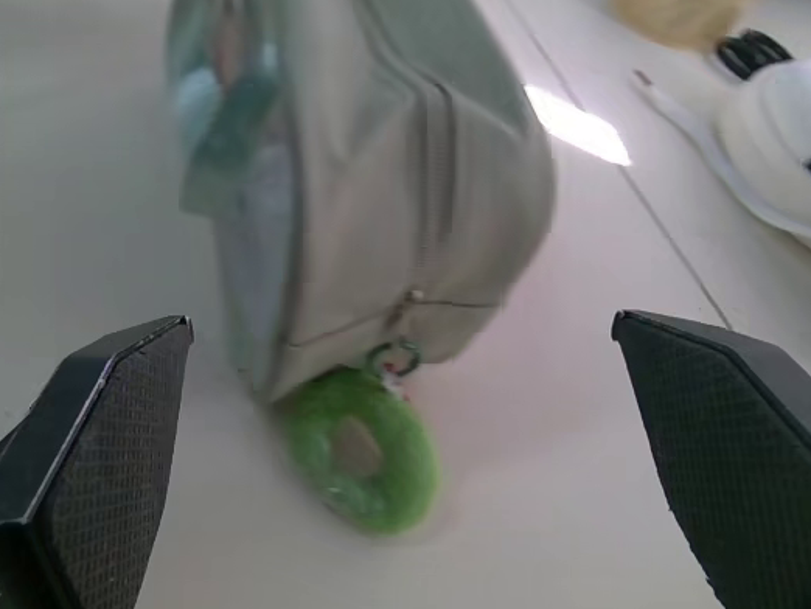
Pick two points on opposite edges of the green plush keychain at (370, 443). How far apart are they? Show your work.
Actual size ~ 5.1 cm
Endpoints: (320, 494), (408, 406)
Size in the image = sqrt((408 - 320)**2 + (494 - 406)**2) = 124 px
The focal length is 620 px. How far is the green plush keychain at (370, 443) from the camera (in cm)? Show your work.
Distance from the camera = focal length * actual size / size in the image = 620 * 5.1 / 124 = 25.5 cm
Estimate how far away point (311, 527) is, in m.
0.25
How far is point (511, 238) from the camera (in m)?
0.20
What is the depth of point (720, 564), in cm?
7.4
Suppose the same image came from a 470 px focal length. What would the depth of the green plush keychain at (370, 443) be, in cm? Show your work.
Distance from the camera = focal length * actual size / size in the image = 470 * 5.1 / 124 = 19.3 cm
